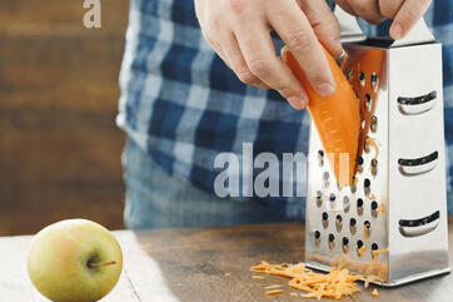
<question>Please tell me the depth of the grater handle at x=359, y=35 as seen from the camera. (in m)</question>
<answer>Close to 1.015 m.</answer>
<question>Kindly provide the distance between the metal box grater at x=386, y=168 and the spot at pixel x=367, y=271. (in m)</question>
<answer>approx 0.085 m</answer>
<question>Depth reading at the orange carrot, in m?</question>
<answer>It's roughly 0.986 m from the lens.</answer>
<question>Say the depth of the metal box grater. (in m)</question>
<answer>That's 0.996 m.</answer>
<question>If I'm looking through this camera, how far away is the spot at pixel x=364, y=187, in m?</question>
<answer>Depth: 1.019 m.</answer>
